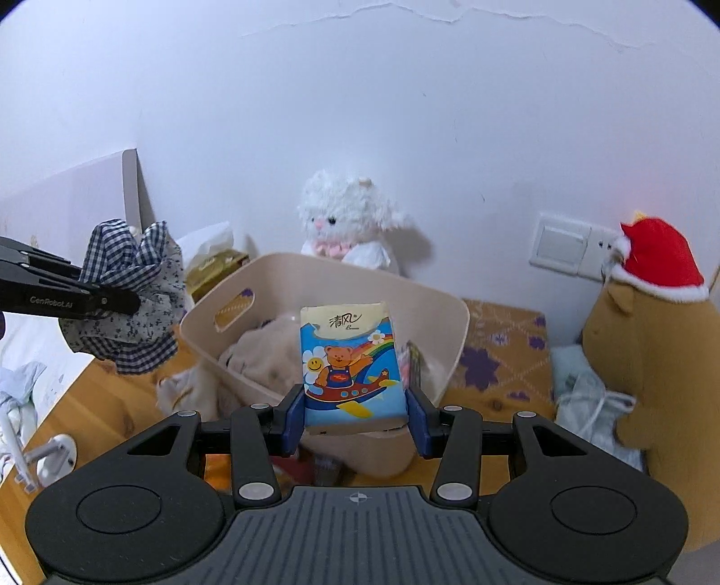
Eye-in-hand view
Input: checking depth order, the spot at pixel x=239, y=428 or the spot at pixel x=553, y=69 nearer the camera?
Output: The spot at pixel x=239, y=428.
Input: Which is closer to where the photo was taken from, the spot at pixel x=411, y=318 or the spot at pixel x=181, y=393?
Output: The spot at pixel x=181, y=393.
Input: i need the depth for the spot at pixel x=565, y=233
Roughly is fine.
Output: Approx. 0.43 m.
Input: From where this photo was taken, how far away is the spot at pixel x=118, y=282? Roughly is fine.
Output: Approx. 0.22 m.
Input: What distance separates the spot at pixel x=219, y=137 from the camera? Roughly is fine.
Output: Approx. 0.50 m.
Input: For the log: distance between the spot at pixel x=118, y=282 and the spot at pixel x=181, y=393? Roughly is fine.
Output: Approx. 0.15 m.
